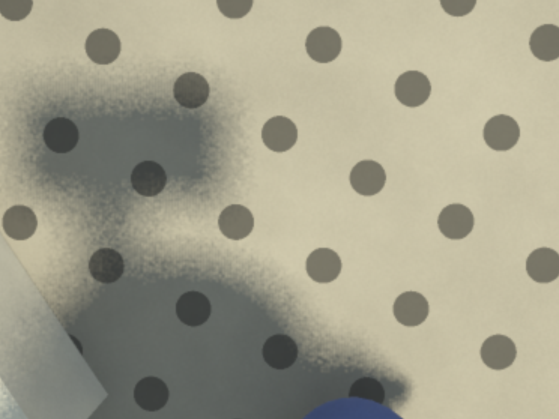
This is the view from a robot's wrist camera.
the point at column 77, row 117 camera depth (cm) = 20.5
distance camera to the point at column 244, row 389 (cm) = 20.7
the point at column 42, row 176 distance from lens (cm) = 20.6
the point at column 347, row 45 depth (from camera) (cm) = 20.4
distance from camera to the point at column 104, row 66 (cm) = 20.5
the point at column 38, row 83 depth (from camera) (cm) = 20.5
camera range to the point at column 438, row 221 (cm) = 20.5
